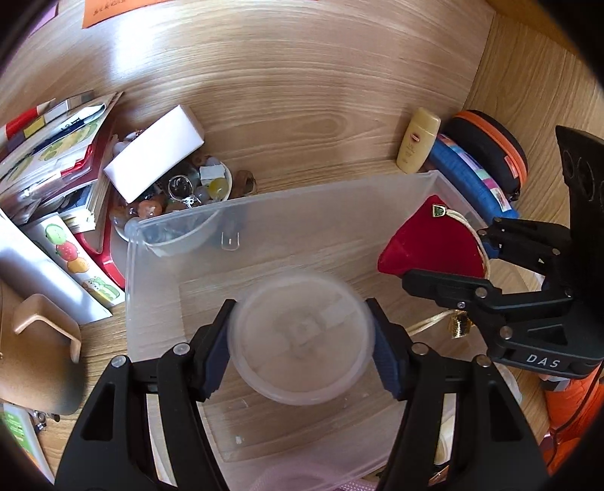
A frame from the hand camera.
Question: Out of the spot at (375, 262) and the white box @ (155, 162), which is closer in? If it isn't there, say can't see it.
Answer: Going with the white box @ (155, 162).

Question: which of the spot at (191, 151) and the spot at (358, 107) does the camera see from farther away
Answer: The spot at (358, 107) is the farther one.

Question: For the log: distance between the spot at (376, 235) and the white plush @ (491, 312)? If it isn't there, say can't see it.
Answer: can't see it

